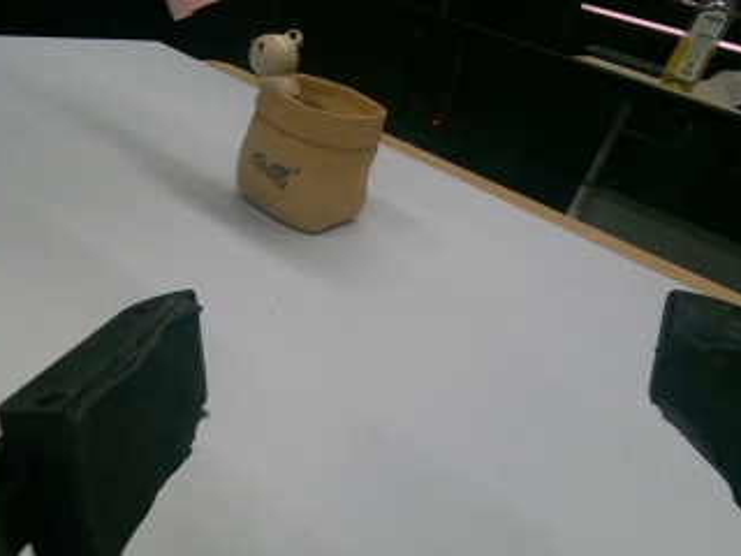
What's the actual width across the small tan sack-shaped holder at [316, 130]? 7.8 centimetres
Please tell me the depth of the small tan sack-shaped holder at [316, 130] as seen from the camera. 27.9 centimetres
